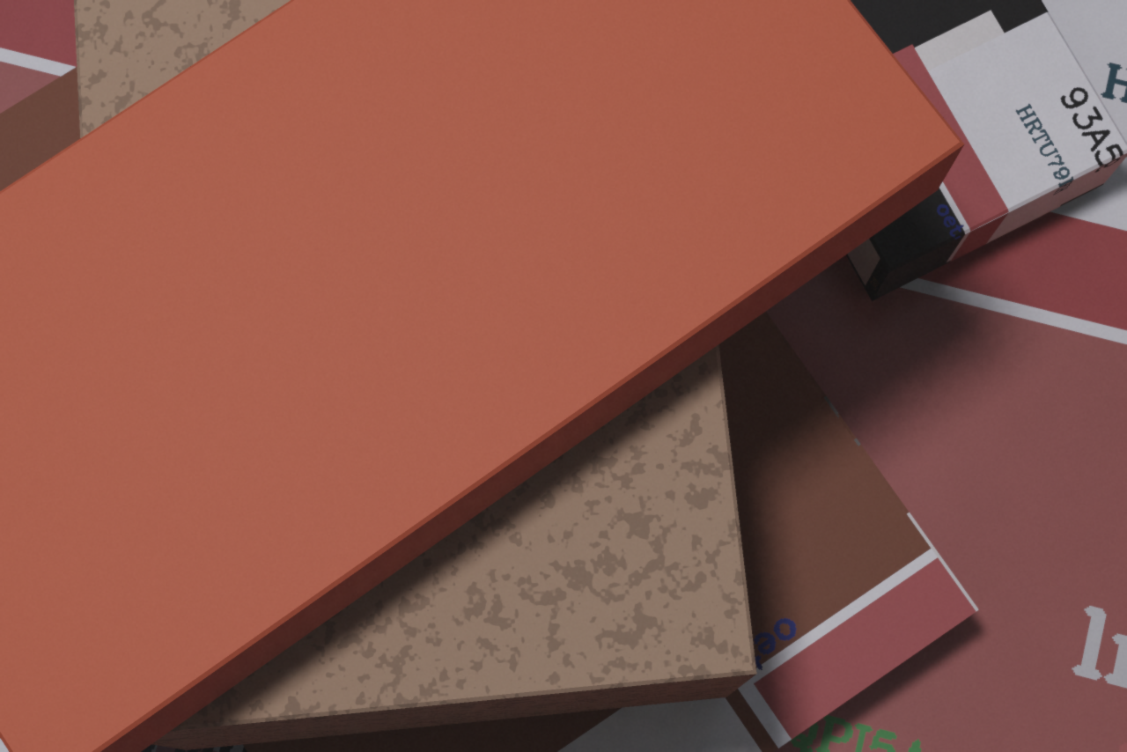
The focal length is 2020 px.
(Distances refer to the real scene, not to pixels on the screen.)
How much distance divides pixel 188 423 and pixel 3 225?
0.055 m

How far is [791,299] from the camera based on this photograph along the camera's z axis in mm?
535

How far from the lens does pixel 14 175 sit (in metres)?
0.518

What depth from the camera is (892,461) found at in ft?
1.723

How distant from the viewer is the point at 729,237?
0.393 metres

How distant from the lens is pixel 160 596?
379 millimetres

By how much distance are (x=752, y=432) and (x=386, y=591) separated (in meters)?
0.128

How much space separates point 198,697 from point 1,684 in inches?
1.48

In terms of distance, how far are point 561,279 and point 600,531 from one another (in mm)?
55

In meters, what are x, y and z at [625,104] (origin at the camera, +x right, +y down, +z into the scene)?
(0.012, -0.054, 0.399)

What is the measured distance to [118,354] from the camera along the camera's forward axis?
38.9 centimetres

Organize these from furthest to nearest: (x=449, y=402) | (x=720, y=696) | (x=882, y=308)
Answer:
(x=882, y=308), (x=720, y=696), (x=449, y=402)

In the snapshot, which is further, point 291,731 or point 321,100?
point 291,731

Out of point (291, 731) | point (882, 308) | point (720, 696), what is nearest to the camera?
point (291, 731)

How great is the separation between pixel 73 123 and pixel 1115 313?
0.277 meters

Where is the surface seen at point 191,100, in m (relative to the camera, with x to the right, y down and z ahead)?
(-0.074, -0.055, 0.400)

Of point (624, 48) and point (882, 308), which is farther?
point (882, 308)

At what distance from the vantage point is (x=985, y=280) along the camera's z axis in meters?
0.535

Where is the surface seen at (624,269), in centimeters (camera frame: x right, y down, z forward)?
(1.2, -2.1, 39.2)

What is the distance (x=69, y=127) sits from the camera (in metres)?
0.521

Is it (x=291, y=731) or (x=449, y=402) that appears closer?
(x=449, y=402)

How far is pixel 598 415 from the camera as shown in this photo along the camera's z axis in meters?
0.401
